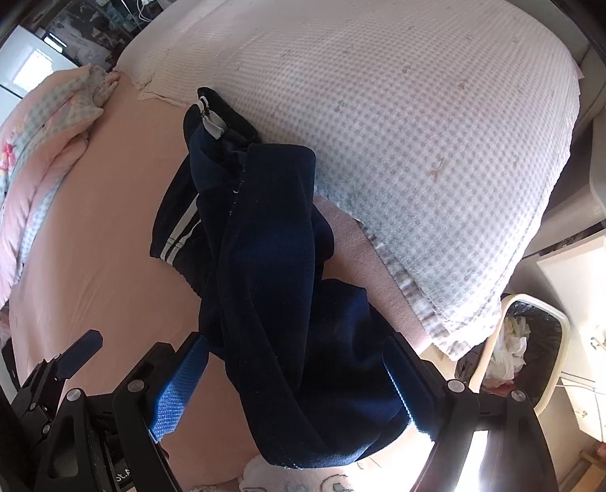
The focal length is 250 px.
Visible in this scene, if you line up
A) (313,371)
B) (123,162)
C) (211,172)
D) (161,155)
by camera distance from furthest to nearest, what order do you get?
1. (123,162)
2. (161,155)
3. (211,172)
4. (313,371)

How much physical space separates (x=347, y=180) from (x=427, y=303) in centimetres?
9.9

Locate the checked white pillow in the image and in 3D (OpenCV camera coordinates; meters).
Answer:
[438, 149], at (0.074, -0.055, 0.114)

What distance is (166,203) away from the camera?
0.242 m

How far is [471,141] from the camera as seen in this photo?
106 millimetres

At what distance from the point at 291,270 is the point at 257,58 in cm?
21.4

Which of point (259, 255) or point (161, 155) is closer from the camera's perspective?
point (259, 255)

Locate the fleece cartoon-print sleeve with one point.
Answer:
[298,489]

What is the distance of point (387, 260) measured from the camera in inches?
6.65

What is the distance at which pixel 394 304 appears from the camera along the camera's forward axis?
0.536ft

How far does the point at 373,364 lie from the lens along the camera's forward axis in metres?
0.123

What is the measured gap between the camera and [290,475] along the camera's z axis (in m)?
0.132

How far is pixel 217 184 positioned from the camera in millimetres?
165

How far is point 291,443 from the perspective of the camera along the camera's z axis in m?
0.085

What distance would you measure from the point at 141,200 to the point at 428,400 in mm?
364

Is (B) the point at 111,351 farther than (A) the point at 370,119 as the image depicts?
Yes

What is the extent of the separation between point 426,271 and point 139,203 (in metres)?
0.342

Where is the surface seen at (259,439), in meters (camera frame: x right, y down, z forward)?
(-0.021, 0.093, 0.091)

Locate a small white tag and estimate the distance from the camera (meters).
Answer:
[212,127], 0.178 meters

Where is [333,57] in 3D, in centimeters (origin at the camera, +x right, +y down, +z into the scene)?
(2.4, -14.8, 15.0)
